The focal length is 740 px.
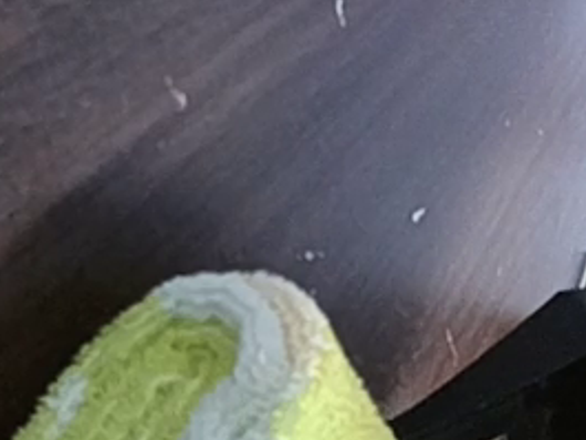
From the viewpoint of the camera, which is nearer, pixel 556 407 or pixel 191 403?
pixel 191 403

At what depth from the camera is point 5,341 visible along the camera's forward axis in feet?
0.299

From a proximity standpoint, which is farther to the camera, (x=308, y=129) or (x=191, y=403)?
(x=308, y=129)

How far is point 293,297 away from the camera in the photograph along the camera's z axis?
0.097 m

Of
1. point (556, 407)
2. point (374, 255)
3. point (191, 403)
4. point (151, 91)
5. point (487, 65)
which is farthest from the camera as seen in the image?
point (487, 65)

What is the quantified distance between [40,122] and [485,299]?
21.4 centimetres

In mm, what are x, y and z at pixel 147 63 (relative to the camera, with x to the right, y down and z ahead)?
(-22, -24, 111)

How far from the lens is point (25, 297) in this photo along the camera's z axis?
94mm

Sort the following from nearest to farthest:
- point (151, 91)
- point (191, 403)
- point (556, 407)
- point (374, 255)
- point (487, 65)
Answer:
point (191, 403), point (151, 91), point (556, 407), point (374, 255), point (487, 65)

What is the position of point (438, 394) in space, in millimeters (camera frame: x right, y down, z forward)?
(30, 35, 148)

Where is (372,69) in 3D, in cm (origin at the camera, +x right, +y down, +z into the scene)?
(2.0, -3.6, 17.9)

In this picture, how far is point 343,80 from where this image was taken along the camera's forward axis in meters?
0.167

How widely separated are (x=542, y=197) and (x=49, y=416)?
1.011ft

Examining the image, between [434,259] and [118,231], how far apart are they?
13.4 centimetres

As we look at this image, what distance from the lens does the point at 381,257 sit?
19.0 centimetres

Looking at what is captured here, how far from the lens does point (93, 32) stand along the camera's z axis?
3.99 inches

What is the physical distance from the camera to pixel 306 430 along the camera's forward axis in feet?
0.287

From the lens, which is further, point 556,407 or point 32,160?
point 556,407

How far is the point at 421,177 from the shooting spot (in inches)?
8.24

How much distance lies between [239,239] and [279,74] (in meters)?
0.034

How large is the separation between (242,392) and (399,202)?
11.9 centimetres

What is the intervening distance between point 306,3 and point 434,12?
77 millimetres

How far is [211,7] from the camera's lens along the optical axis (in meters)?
0.124
